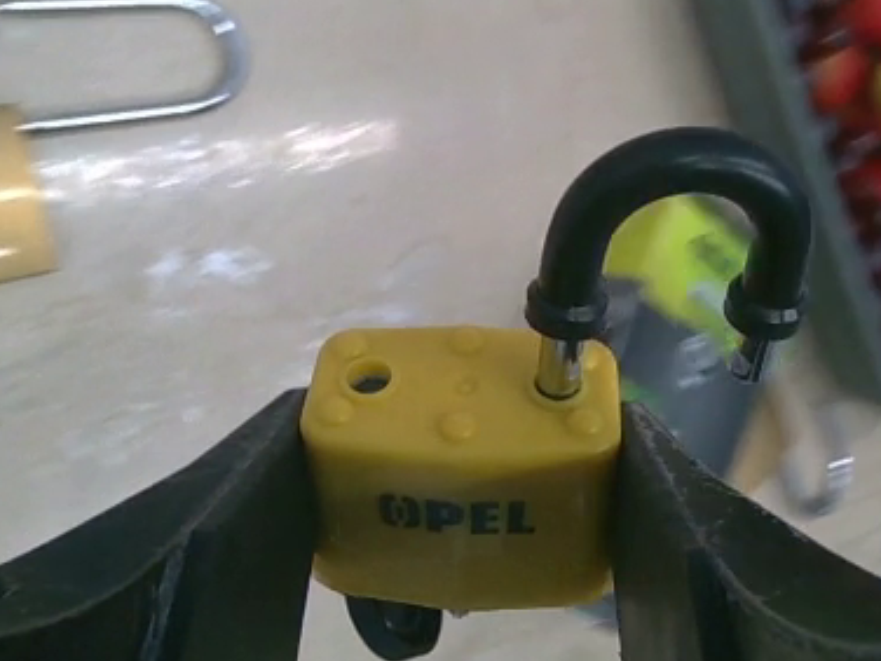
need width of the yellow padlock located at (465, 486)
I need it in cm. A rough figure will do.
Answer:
4 cm
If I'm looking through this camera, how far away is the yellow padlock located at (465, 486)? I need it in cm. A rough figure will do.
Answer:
12 cm
